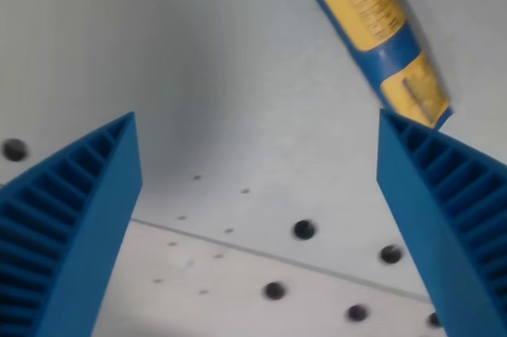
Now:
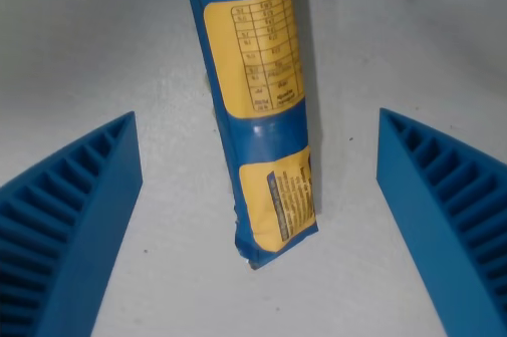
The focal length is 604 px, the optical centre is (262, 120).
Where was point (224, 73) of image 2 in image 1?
[347, 24]
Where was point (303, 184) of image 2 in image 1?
[429, 78]
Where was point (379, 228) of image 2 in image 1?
[499, 94]
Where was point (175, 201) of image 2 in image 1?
[345, 130]
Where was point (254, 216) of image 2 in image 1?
[403, 112]
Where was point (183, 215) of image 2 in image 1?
[354, 138]
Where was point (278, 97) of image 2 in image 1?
[389, 25]
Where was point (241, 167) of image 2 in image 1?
[381, 83]
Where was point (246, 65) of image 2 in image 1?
[359, 13]
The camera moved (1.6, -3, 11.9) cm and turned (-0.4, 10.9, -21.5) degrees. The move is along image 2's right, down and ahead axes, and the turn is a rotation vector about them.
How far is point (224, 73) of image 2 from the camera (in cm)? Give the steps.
Match in image 1: (347, 24)
Lens distortion: small
Without the rotation = (347, 24) rotated by (0.4, -10.9, 21.5) degrees = (264, 37)
Shift in x = 264 - 224 = 40 px
Pixels from centre = 264 - 262 = 2 px
Depth = (focal length · move right - pixels from centre · move ahead) / shift = (604 · 1.6 - 2 · 11.9) / 40 = (966.4 - 23.8) / 40 = 942.6 / 40 = 23.6 cm
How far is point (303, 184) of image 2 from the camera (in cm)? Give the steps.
Match in image 1: (429, 78)
Lens distortion: small
Without the rotation = (429, 78) rotated by (0.4, -10.9, 21.5) degrees = (317, 116)
Shift in y = 116 - 184 = -68 px
Pixels from centre = 116 - 120 = -4 px
Depth = (focal length · move down - pixels from centre · move ahead) / shift = (604 · (-3) - (-4) · 11.9) / (-68) = (-1812 - (-47.6)) / (-68) = -1764.4 / (-68) = 25.9 cm
